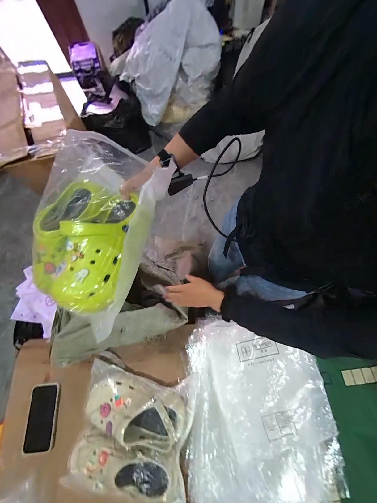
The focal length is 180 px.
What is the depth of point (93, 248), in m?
0.270
